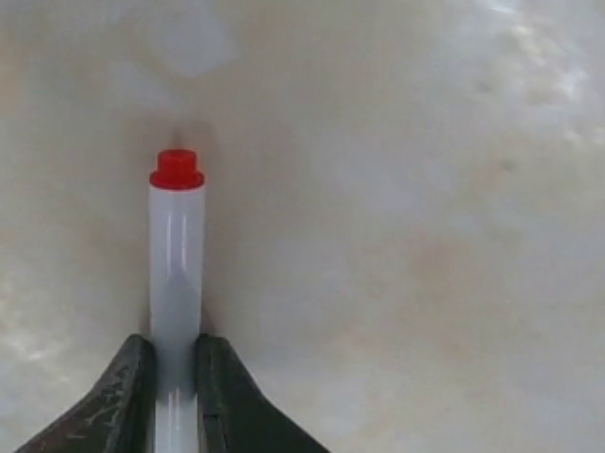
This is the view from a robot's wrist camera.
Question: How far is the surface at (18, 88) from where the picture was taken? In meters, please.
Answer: It's 0.129 m away.

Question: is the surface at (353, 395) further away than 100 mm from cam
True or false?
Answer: true

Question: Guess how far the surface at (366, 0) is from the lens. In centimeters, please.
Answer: Looks like 12.6 cm.

